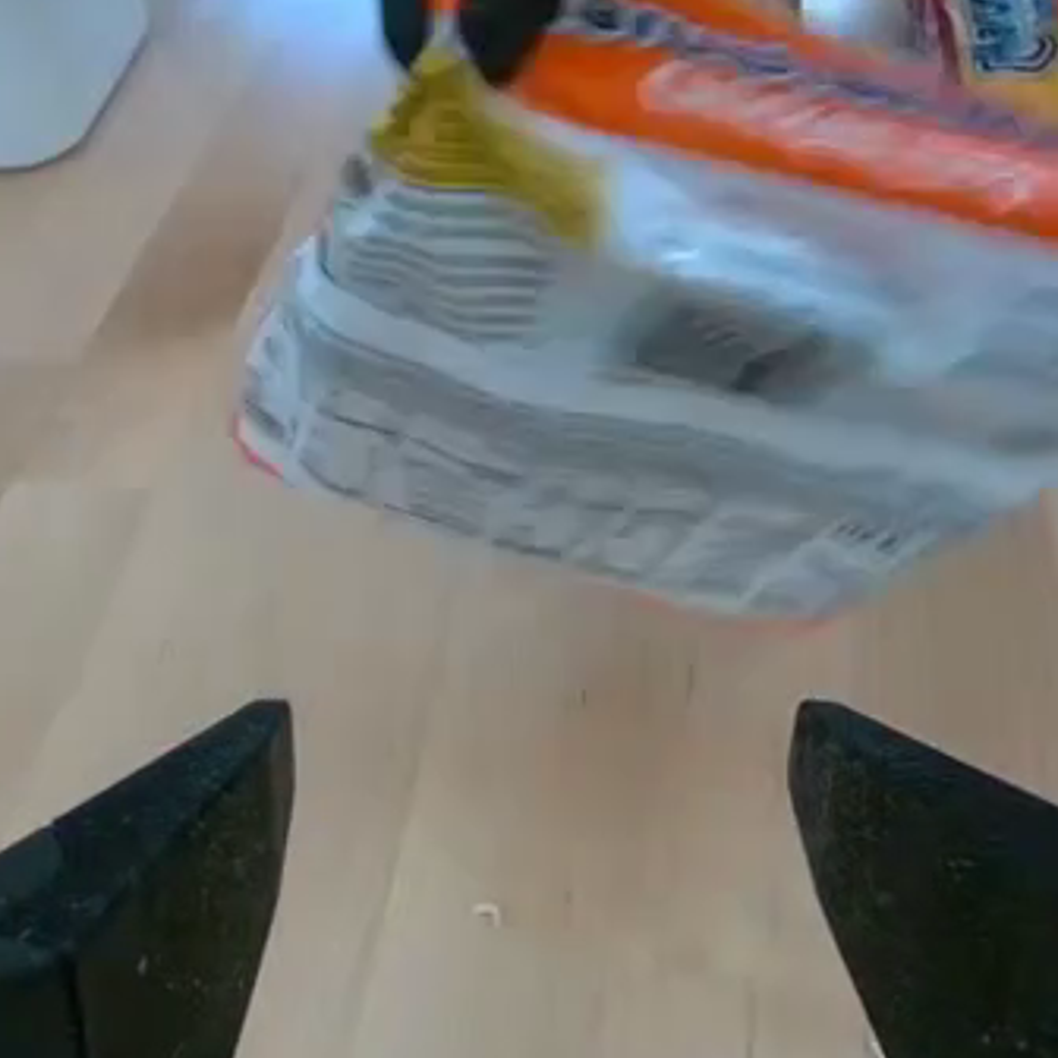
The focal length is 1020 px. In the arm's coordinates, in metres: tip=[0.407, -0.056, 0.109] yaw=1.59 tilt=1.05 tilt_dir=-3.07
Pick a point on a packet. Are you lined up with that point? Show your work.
Packet: at (725, 313)
Spot straight below the gripper: (551, 1031)
Offset right in the picture ≈ 0.026 m
Offset up in the picture ≈ 0.050 m
Picture right, in the arm's axes = (cos(yaw), sin(yaw)) = (cos(1.59), sin(1.59)) = (-0.019, 1.000)
Picture up, in the arm's axes = (-sin(yaw), cos(yaw)) = (-1.000, -0.019)
Move = offset right × picture right + offset up × picture up = 0.026 × (-0.019, 1.000) + 0.050 × (-1.000, -0.019) = (-0.050, 0.025) m
Target = tip + move = (0.407, -0.056) + (-0.050, 0.025) = (0.357, -0.031) m
Length of the move = √((-0.050)² + 0.025²) = 0.056 m
Lined up (within 0.02 m)? 0.056 ≥ 0.02, so no
